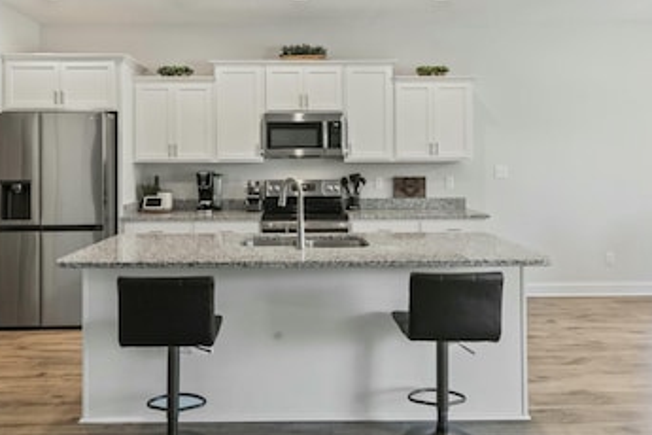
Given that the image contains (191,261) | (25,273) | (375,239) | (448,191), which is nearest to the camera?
(191,261)

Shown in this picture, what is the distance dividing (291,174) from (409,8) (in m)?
1.90

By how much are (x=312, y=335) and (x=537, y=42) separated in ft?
12.9

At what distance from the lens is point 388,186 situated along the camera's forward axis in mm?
5098

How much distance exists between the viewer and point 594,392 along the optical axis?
10.4 ft

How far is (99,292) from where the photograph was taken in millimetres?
2621

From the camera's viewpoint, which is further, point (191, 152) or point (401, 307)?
point (191, 152)

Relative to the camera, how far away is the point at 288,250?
2.66m

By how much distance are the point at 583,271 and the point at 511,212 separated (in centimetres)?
90

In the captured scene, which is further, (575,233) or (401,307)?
(575,233)

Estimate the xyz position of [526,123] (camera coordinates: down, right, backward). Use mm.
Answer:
(-952, 1982, -5138)

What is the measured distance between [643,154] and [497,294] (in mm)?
3913

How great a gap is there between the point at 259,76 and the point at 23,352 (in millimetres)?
2854

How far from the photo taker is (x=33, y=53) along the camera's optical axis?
4.23 metres

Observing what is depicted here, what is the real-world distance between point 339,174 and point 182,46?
6.56ft

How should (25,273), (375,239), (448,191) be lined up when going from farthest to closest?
(448,191), (25,273), (375,239)

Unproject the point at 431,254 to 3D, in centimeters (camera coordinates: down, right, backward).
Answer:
(17, 51, -257)

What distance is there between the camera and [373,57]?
4.97 m

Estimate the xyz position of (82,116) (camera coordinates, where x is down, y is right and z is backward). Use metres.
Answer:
(-0.83, -2.00, -4.05)

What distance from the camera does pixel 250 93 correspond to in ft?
15.0

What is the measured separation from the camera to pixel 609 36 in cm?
507

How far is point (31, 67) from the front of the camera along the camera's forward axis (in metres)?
4.15
